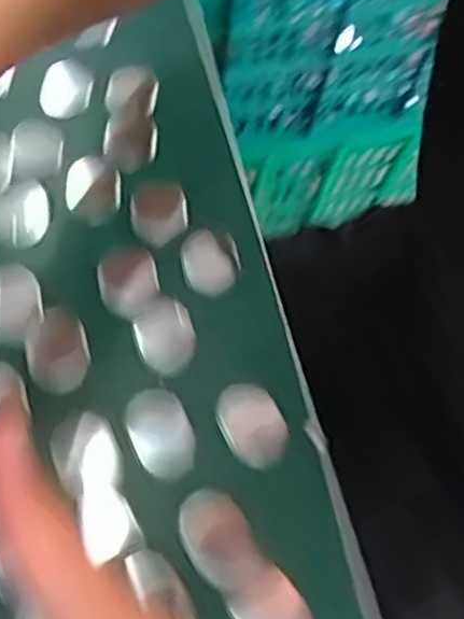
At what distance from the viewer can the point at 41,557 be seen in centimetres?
17.6

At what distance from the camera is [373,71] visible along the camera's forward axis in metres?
0.804

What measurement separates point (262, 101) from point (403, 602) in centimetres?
51.1

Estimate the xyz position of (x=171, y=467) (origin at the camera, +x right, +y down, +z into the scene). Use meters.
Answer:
(-0.029, 0.073, 0.354)

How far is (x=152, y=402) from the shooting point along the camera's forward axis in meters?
0.364

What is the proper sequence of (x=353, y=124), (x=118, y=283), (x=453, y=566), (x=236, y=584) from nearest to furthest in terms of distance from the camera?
(x=236, y=584), (x=118, y=283), (x=453, y=566), (x=353, y=124)

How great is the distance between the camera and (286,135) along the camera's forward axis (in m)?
0.844

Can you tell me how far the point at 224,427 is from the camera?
36.7cm

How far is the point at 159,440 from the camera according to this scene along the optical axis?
357 mm

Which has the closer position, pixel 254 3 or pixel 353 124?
pixel 254 3

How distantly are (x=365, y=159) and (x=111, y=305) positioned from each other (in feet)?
2.091

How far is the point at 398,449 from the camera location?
0.516 metres

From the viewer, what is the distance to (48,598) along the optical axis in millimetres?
172

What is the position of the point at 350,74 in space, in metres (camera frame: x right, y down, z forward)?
(0.128, -0.256, 0.793)

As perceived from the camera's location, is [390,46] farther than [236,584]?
Yes

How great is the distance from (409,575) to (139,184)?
0.955 ft

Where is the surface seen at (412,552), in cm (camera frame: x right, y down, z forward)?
(11.0, 14.9, 49.1)

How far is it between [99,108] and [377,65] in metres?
0.457

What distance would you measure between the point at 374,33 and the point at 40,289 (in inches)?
20.16

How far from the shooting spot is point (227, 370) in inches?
14.92

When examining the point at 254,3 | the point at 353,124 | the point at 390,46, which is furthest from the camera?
the point at 353,124

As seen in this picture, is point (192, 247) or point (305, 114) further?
point (305, 114)

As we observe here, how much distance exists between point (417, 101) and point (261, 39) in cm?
25.3
